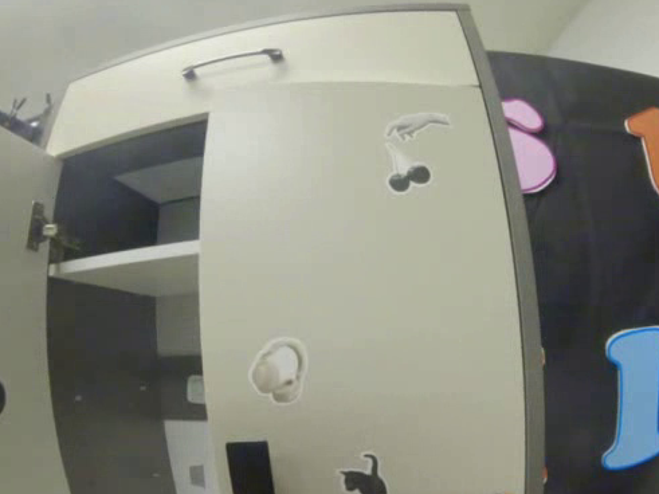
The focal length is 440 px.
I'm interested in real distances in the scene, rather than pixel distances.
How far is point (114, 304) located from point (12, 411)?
25.6cm

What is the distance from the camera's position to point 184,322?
636 millimetres

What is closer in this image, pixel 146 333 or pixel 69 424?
pixel 69 424

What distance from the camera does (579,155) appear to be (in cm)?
71.5

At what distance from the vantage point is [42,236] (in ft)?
1.28

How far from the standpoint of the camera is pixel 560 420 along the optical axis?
24.47 inches

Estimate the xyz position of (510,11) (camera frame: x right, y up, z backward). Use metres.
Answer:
(0.713, 1.203, -1.484)

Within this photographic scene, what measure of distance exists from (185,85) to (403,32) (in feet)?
0.80

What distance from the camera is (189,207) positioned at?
2.221ft

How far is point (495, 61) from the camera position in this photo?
2.643ft

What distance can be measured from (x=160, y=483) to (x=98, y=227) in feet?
1.44

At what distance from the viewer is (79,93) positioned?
18.00 inches

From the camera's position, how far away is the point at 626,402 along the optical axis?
60.2cm

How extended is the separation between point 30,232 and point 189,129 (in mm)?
206

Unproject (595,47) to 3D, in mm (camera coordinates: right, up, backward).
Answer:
(989, 970, -1307)

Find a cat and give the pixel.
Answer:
[365, 485]

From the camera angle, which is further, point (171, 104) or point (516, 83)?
point (516, 83)
